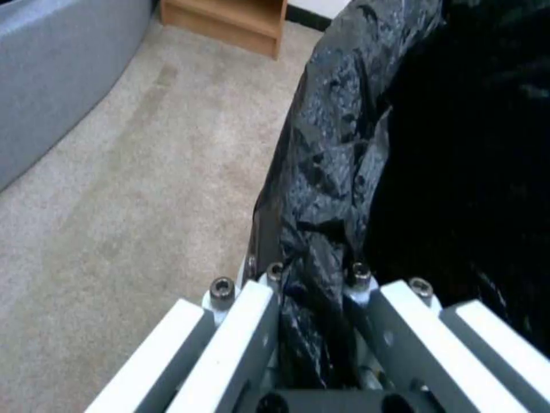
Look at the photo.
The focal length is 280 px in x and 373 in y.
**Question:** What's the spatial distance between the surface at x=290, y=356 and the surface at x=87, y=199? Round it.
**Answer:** 53 cm.

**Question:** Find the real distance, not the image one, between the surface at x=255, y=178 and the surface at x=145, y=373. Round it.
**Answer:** 57 cm.

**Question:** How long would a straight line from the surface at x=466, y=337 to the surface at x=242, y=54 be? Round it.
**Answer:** 96 cm.

